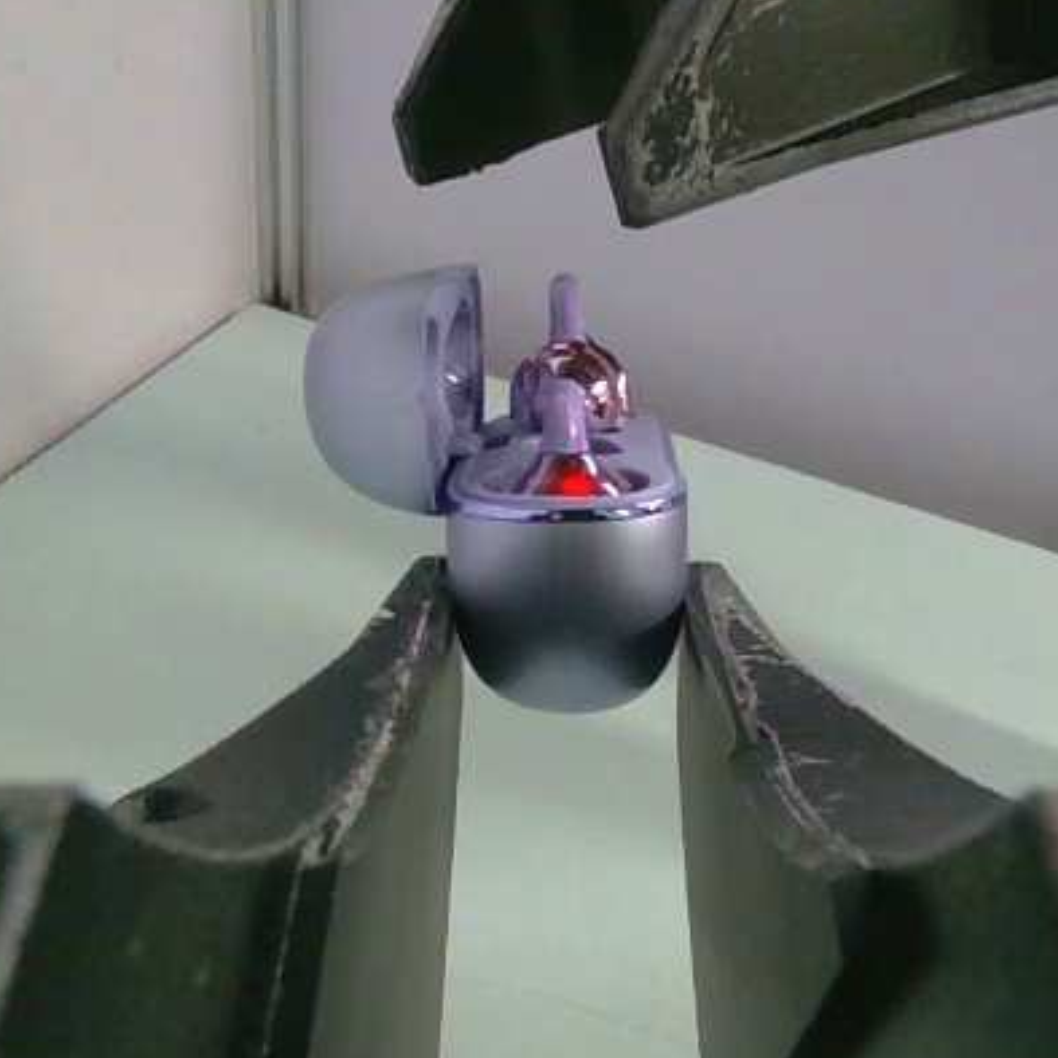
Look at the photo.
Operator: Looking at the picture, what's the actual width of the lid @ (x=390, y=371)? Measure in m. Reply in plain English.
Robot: The breadth of the lid @ (x=390, y=371) is about 0.019 m.
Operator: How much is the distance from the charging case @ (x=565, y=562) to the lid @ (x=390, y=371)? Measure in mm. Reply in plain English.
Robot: The lid @ (x=390, y=371) lies at a distance from the charging case @ (x=565, y=562) of about 27 mm.
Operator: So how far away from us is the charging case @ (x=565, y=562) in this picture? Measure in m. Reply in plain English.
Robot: Measured from the camera, the charging case @ (x=565, y=562) is 0.121 m away.
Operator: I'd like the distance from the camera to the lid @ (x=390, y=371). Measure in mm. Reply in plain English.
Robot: Along the camera's viewing axis, the lid @ (x=390, y=371) is 122 mm out.
